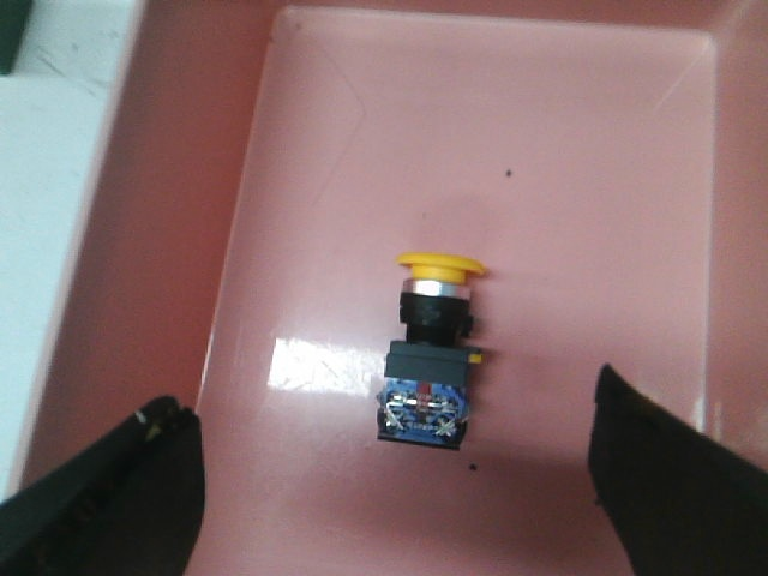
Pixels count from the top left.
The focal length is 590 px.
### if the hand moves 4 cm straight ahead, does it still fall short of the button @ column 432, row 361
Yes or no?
yes

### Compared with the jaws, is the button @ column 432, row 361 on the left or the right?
For the button @ column 432, row 361, it's right.

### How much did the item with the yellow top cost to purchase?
The price of that item cannot be determined from the photo.

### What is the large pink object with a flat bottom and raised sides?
It is a pink bin.

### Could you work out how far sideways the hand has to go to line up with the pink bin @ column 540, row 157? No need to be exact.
7 cm right, more or less.

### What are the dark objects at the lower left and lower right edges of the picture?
The gripper's fingers

